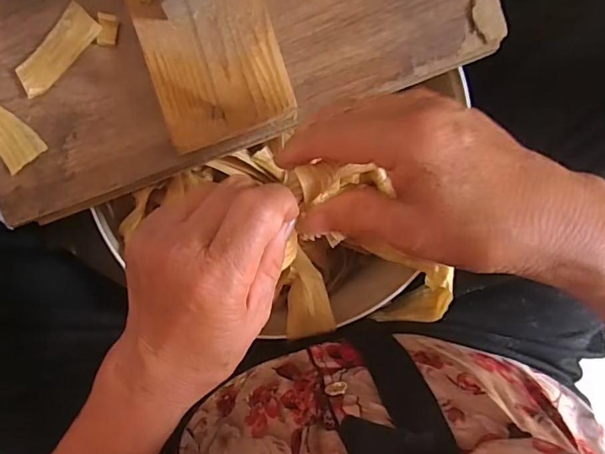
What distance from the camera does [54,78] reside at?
1.118 ft

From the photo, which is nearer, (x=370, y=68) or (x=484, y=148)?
(x=484, y=148)

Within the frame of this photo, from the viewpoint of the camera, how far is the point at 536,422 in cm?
32.1

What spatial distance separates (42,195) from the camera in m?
0.346

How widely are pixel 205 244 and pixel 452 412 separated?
18.9 centimetres

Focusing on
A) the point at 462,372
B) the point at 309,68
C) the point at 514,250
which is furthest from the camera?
the point at 309,68

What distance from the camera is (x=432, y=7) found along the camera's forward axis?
0.374 m

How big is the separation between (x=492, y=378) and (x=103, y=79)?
0.346 meters

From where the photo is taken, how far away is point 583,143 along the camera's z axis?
15.16 inches

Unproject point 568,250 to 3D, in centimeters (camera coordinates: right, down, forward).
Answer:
(11.0, 1.1, 21.9)

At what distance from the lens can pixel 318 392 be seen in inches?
12.20

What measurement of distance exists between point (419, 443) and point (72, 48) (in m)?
0.340

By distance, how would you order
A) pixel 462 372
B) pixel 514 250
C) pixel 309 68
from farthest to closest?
pixel 309 68, pixel 462 372, pixel 514 250

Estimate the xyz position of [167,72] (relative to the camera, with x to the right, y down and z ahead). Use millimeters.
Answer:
(-94, -106, 333)

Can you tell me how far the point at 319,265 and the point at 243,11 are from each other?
22.9 cm

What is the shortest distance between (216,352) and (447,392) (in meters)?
0.161

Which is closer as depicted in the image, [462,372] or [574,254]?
[574,254]

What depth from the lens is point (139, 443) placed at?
0.236 m

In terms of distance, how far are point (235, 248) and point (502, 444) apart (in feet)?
0.534

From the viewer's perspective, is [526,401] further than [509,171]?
Yes

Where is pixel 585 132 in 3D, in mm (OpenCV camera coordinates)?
(200, -66, 384)

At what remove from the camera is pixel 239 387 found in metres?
0.354

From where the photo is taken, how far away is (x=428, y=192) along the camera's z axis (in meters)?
0.223
